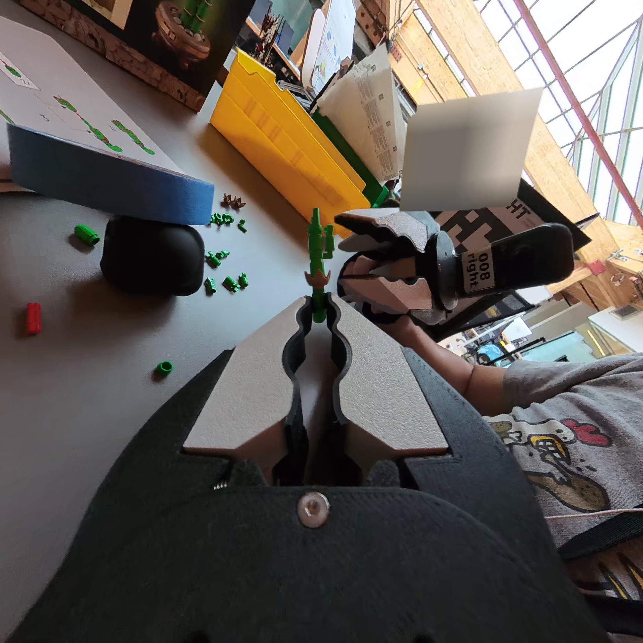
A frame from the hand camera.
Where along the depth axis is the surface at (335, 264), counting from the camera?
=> 48.6 cm or so.
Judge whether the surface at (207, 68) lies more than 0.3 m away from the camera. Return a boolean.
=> True
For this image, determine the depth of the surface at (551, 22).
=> Around 461.1 cm.
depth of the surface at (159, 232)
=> Approximately 14.8 cm.
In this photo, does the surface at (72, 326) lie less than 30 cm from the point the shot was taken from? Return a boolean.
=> True
